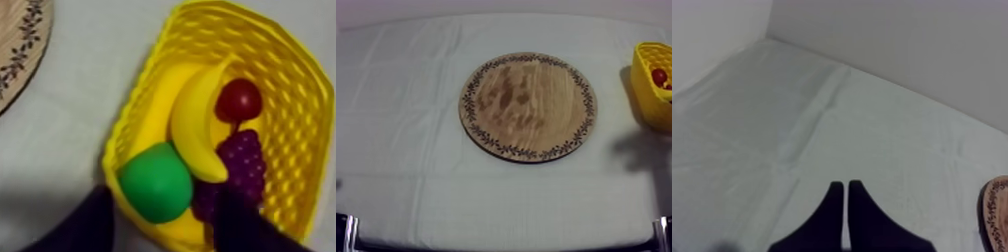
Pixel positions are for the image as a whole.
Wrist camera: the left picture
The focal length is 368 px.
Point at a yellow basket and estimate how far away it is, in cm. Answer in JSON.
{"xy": [305, 69], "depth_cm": 34.1}
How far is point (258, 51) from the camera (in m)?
0.357
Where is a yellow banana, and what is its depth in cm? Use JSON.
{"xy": [193, 125], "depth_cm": 33.2}
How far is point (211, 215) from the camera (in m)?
0.329
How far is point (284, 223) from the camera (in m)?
0.306
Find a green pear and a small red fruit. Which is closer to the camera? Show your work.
Green pear: pixel (154, 183), depth ≈ 28.9 cm
Small red fruit: pixel (238, 101), depth ≈ 36.3 cm
Depths: 28.9 < 36.3
Answer: green pear
